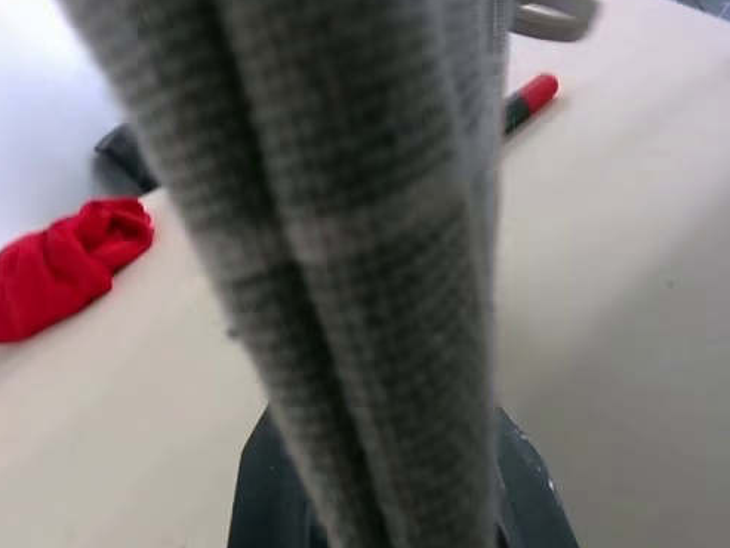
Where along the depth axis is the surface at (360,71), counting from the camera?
4.8 cm.
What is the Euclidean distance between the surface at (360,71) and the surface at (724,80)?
28.5 cm.
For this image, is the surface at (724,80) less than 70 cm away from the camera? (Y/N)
Y.
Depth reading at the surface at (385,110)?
4.9 cm.
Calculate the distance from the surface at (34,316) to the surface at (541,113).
41.7 cm.
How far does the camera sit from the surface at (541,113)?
33.9 cm.
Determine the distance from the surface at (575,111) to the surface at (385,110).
30.0 cm.
